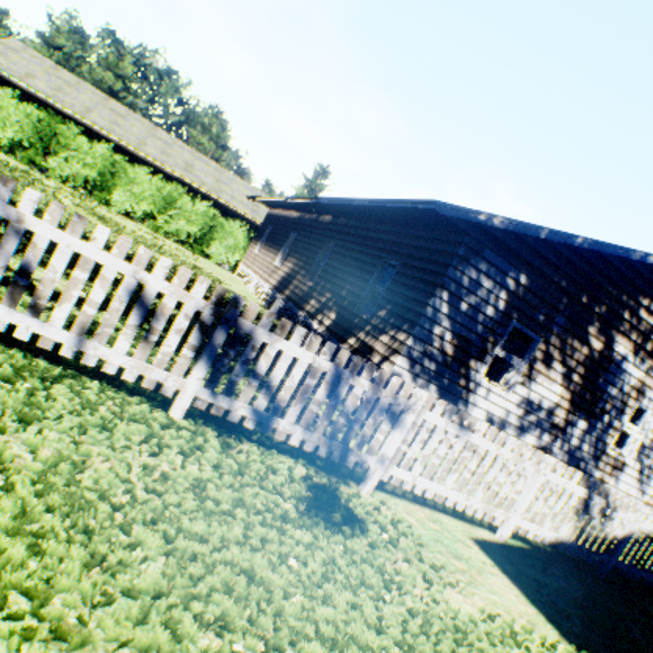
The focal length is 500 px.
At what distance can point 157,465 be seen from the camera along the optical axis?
3.98 meters

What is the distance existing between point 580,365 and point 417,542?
8520 millimetres

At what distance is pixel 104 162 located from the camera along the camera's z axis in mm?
27139

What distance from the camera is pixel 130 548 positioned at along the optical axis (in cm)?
295

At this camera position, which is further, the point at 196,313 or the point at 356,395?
the point at 196,313

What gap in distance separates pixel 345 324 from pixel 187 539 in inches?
403

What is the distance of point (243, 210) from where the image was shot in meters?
32.0

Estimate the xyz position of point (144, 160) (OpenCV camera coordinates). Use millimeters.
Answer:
(-10593, -9696, 30789)

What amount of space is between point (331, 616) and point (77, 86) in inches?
1421

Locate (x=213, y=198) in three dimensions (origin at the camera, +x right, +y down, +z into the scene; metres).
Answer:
(-6.97, -7.97, 32.38)

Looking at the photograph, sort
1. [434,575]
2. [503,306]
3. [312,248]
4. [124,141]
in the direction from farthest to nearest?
1. [124,141]
2. [312,248]
3. [503,306]
4. [434,575]

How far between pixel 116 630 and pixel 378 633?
6.18 feet

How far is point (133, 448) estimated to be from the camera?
13.9ft

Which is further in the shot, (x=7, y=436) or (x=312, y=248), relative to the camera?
(x=312, y=248)

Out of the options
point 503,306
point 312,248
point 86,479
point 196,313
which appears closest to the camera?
point 86,479

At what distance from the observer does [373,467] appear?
6.01 metres

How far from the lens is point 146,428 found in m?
4.57

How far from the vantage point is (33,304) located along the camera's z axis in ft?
15.1

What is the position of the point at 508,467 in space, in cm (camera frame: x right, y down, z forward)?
(253, 196, 672)

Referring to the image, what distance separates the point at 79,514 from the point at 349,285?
456 inches

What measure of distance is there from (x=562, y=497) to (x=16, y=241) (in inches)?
295

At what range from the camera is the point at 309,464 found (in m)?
6.05

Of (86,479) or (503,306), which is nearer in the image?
(86,479)
